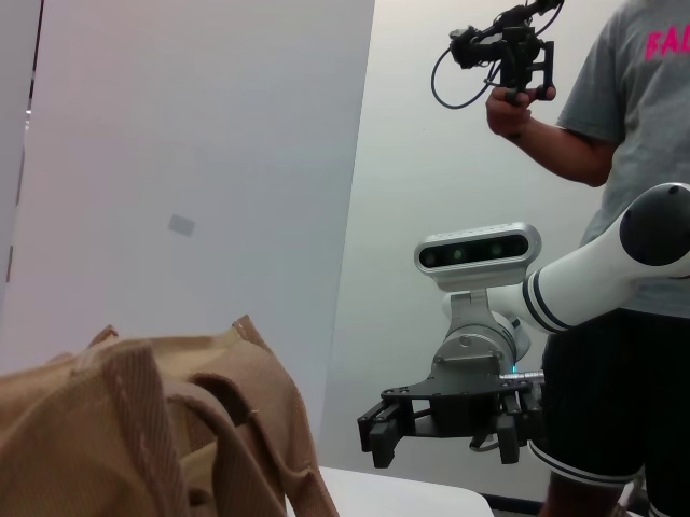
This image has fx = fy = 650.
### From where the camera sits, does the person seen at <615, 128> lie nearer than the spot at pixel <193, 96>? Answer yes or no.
No

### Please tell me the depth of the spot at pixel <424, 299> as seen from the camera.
I'd say 204.2 centimetres.

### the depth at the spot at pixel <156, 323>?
About 88.6 centimetres from the camera.

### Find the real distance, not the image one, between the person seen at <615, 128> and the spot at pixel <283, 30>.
56.4 centimetres

